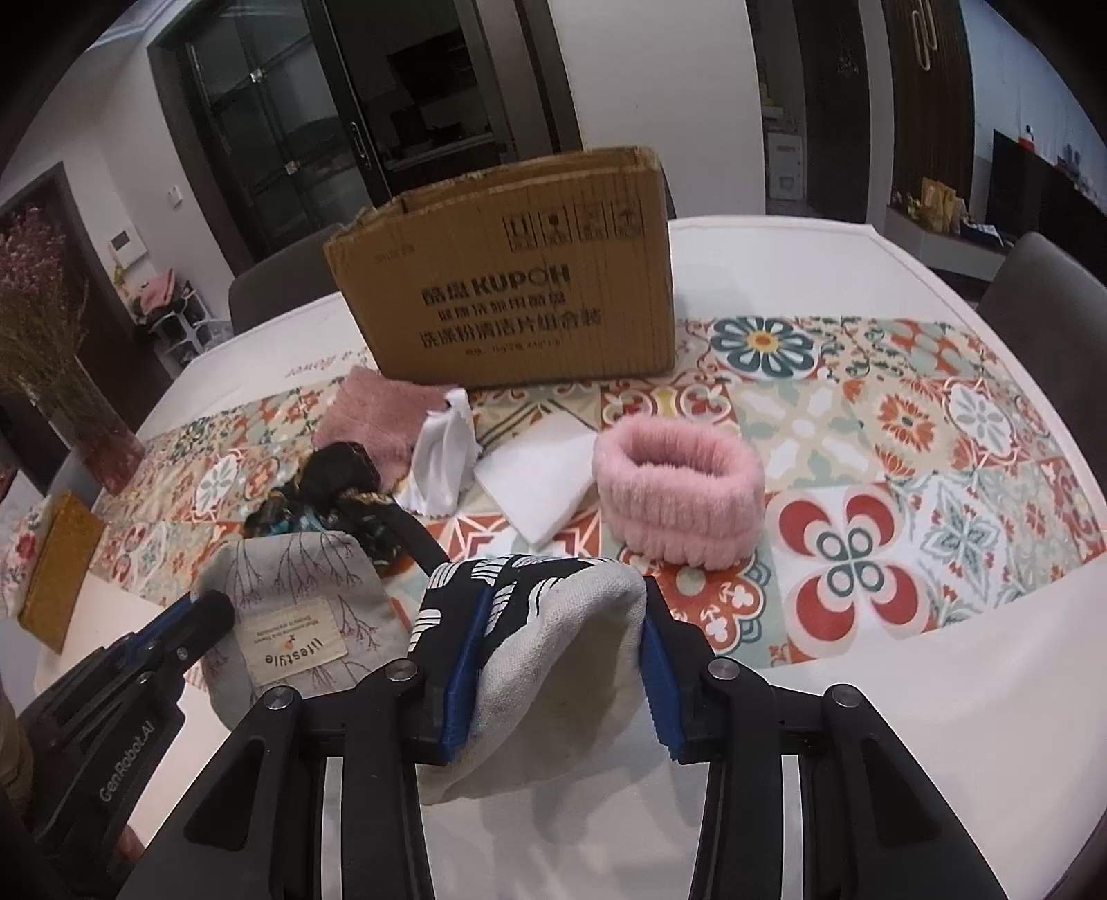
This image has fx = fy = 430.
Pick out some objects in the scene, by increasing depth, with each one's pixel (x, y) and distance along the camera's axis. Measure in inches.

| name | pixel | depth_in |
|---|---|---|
| pink fluffy headband | [674, 491] | 7.1 |
| cardboard box | [557, 268] | 9.4 |
| white square cloth | [539, 478] | 10.0 |
| pink towel | [383, 415] | 11.7 |
| gray chair | [299, 274] | 25.7 |
| cardboard box | [784, 151] | 88.5 |

